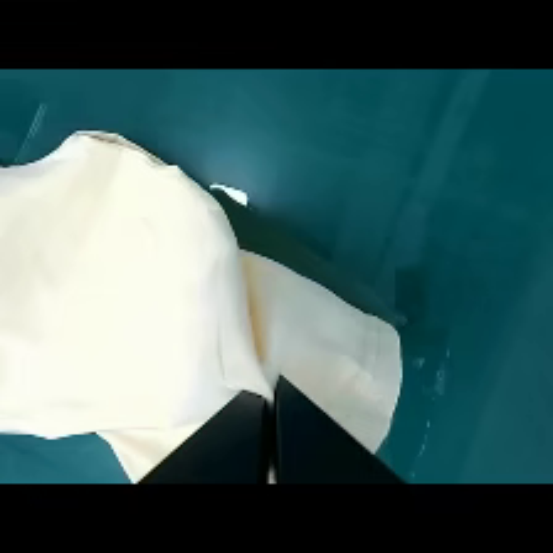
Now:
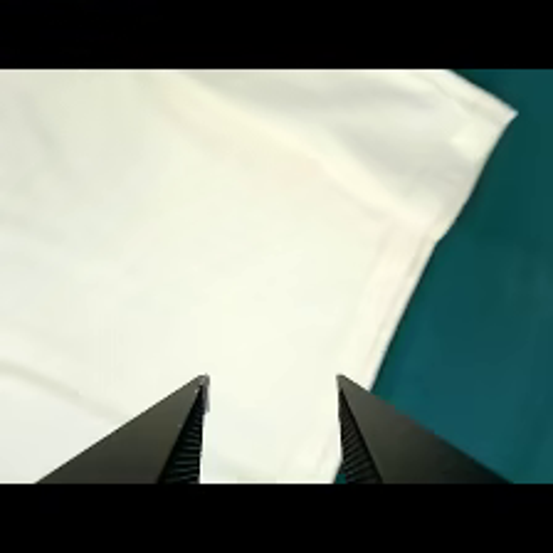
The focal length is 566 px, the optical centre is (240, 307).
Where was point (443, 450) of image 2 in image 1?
on the gripper
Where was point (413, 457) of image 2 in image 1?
on the gripper
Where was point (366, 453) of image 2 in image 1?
on the gripper
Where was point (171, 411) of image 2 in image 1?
on the gripper
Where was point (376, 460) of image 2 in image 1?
on the gripper
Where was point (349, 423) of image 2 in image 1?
on the gripper
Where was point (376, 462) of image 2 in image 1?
on the gripper
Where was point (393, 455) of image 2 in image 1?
on the gripper
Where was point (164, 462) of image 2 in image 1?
on the gripper
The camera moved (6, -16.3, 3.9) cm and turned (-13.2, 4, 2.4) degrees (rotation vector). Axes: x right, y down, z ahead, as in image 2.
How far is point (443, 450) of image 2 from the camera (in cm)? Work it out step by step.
In image 1: it moves with the camera, so can't triangulate
Depth ≈ 11.6 cm
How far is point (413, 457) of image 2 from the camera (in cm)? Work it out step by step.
In image 1: it moves with the camera, so can't triangulate
Depth ≈ 11.3 cm
